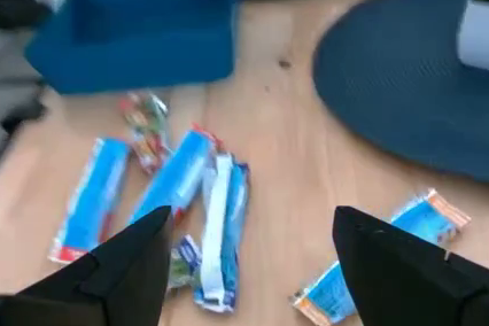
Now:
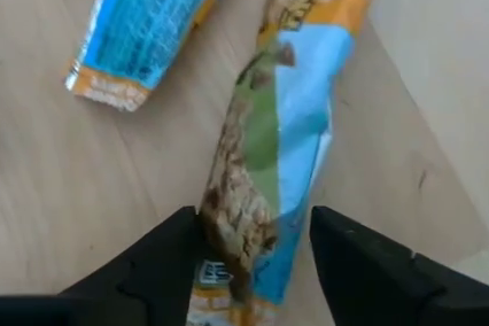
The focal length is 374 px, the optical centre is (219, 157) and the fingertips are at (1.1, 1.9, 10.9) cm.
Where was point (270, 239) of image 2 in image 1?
out of view
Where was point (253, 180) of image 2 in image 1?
out of view
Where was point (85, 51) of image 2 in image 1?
[309, 291]
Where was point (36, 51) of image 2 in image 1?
[281, 276]
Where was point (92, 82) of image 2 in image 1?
[306, 306]
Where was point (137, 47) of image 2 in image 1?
[334, 302]
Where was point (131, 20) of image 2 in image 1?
[335, 289]
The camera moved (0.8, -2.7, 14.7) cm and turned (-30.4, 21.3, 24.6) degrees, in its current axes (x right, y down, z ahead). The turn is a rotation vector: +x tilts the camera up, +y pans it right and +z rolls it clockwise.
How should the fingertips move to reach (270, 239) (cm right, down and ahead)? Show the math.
Same point in image 1: out of view, so can't triangulate
Depth by eye ≈ 9.0 cm
Right of the camera = (x − centre x) × depth ÷ focal length = (270 − 219) × 9.0 ÷ 374 = 1.2 cm
Down from the camera = (y − centre y) × depth ÷ focal length = (239 − 157) × 9.0 ÷ 374 = 2.0 cm
From the fingertips = (right, down, depth) − fingertips = (1.2, 2.0, 9.0) − (1.1, 1.9, 10.9) = (0.1, 0.1, -1.9) cm
Is that point where the fingertips would close? yes
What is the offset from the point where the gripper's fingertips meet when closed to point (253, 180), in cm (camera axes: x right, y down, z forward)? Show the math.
Same point in image 1: out of view, so can't triangulate
Depth by eye ≈ 9.1 cm
Right of the camera = (x − centre x) × depth ÷ focal length = (253 − 219) × 9.1 ÷ 374 = 0.8 cm
Down from the camera = (y − centre y) × depth ÷ focal length = (180 − 157) × 9.1 ÷ 374 = 0.6 cm
From the fingertips = (right, down, depth) − fingertips = (0.8, 0.6, 9.1) − (1.1, 1.9, 10.9) = (-0.3, -1.3, -1.8) cm
Is that point where the fingertips would close? no
